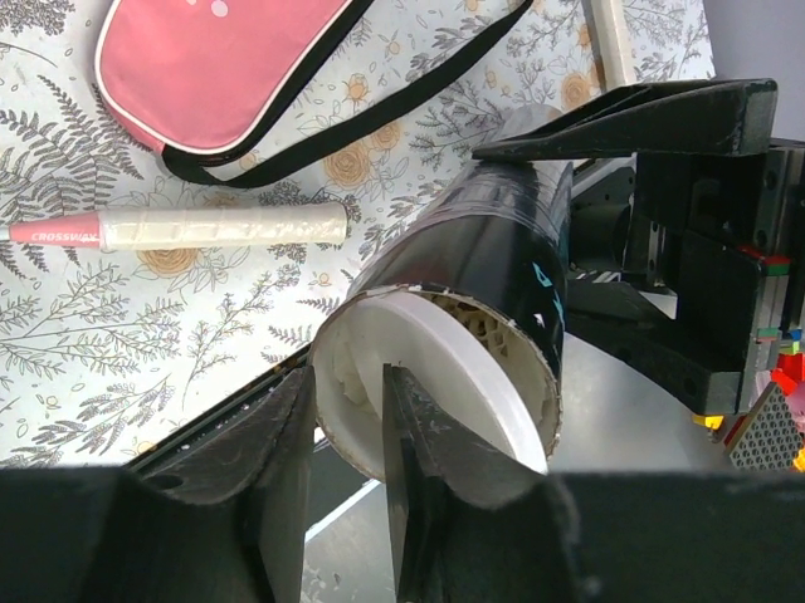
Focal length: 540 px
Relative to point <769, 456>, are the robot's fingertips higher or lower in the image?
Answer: higher
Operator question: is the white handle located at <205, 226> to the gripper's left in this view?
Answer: yes
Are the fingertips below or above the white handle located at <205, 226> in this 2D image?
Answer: below
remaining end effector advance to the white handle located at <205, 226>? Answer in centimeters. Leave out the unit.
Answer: 17.4
